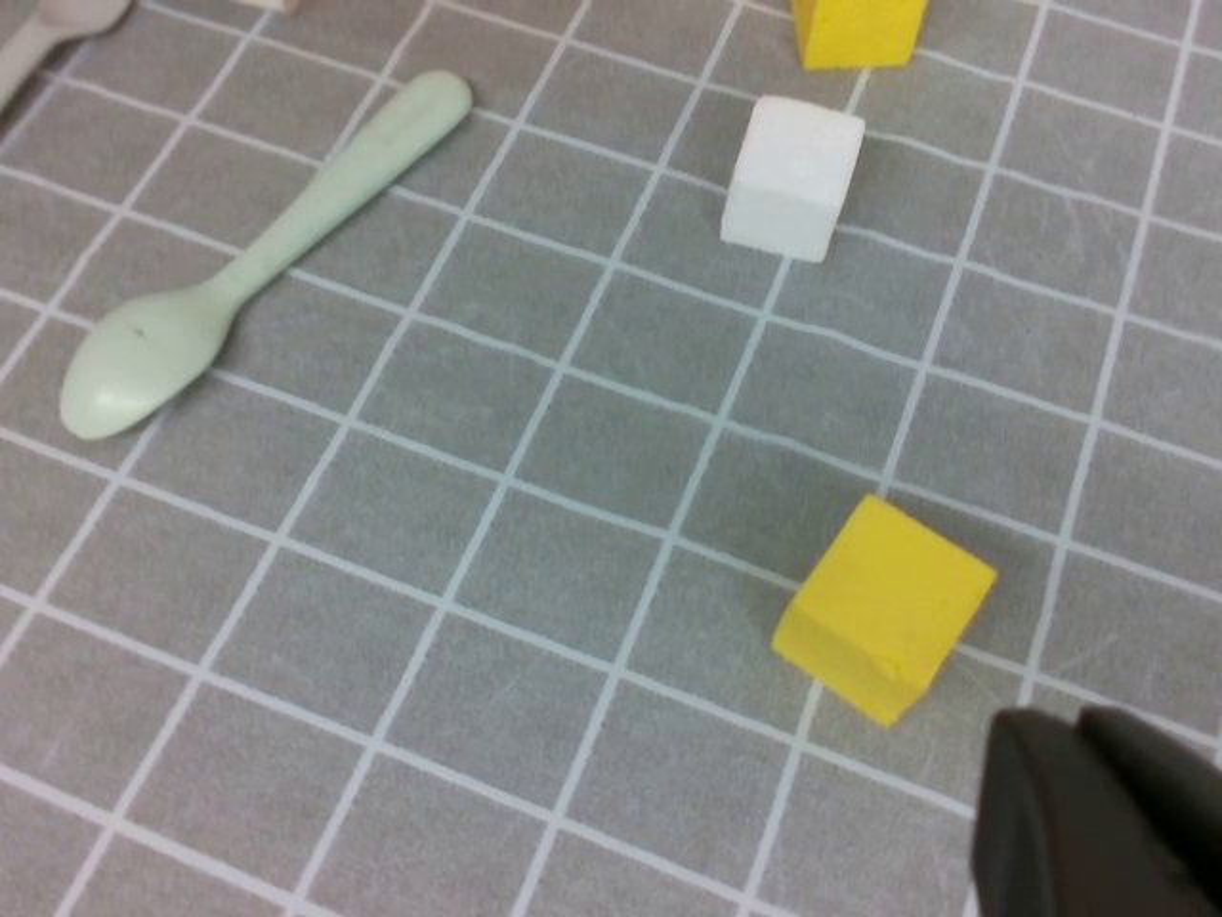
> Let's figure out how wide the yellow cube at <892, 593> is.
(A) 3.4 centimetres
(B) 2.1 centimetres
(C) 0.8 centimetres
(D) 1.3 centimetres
(A) 3.4 centimetres
